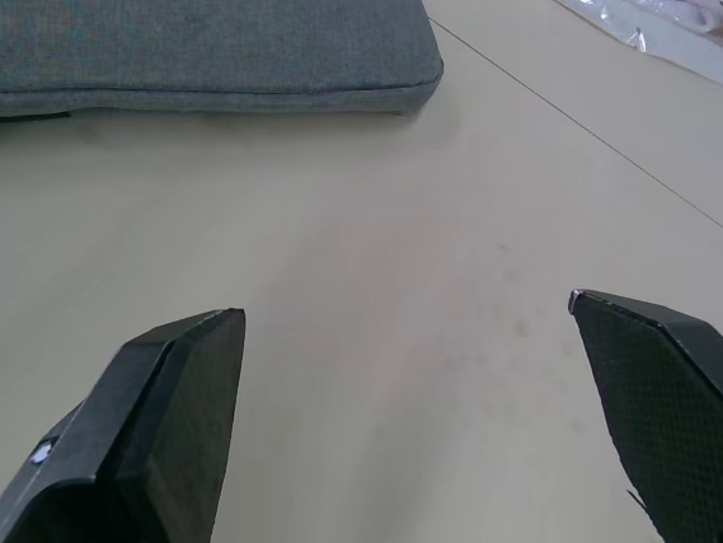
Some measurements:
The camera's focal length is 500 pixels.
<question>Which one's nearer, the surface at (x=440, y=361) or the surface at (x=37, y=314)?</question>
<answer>surface at (x=37, y=314)</answer>
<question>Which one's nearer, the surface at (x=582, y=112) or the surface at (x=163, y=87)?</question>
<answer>surface at (x=163, y=87)</answer>
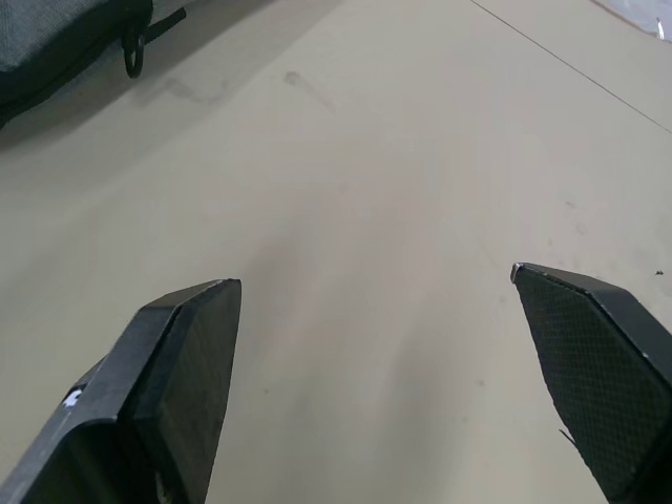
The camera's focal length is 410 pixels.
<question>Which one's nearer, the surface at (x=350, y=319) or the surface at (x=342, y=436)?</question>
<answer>surface at (x=342, y=436)</answer>
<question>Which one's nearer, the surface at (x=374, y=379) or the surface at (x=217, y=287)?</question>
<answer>surface at (x=217, y=287)</answer>
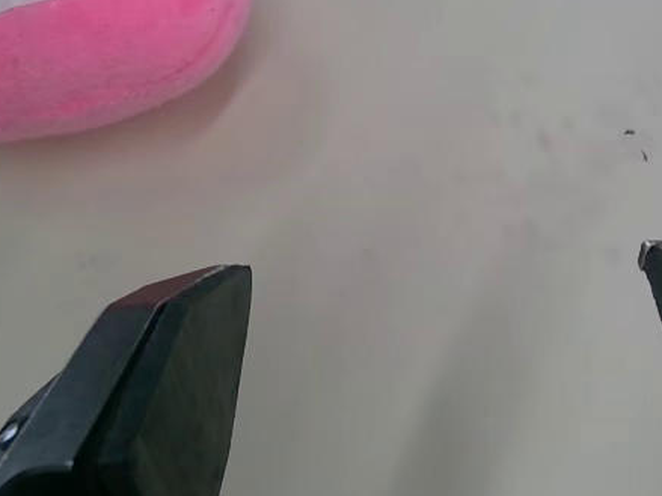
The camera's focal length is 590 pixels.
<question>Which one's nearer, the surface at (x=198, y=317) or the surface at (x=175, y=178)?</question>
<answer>surface at (x=198, y=317)</answer>
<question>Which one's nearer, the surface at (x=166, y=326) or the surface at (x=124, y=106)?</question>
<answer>surface at (x=166, y=326)</answer>
